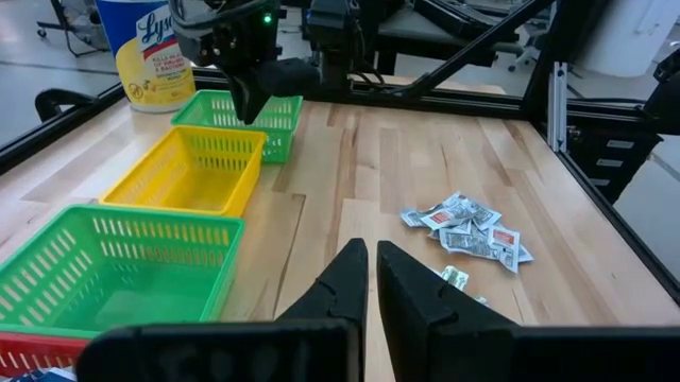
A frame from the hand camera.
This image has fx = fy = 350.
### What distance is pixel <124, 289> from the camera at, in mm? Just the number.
288

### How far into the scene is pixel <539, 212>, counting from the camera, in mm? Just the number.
411

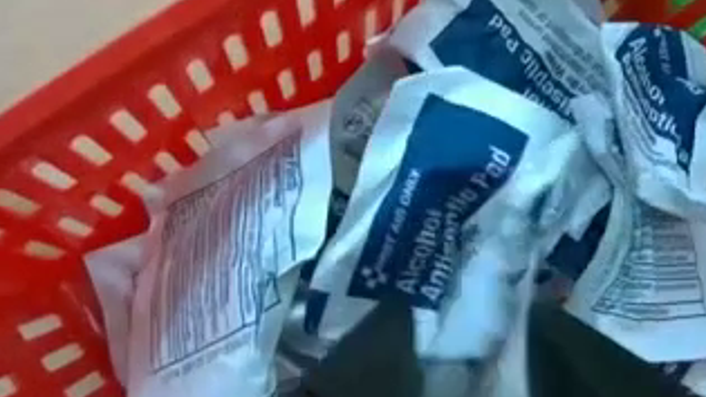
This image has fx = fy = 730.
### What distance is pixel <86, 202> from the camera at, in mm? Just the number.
134

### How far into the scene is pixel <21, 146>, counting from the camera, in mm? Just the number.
107

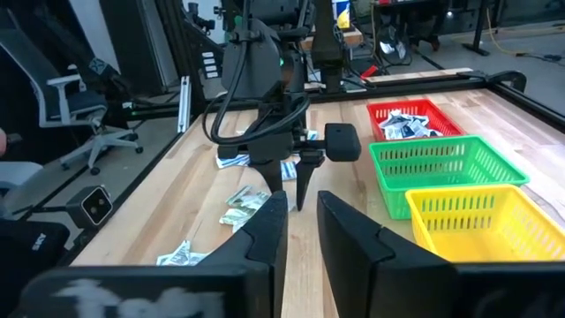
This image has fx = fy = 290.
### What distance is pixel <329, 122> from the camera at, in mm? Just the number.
634

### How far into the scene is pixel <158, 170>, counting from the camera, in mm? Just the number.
543

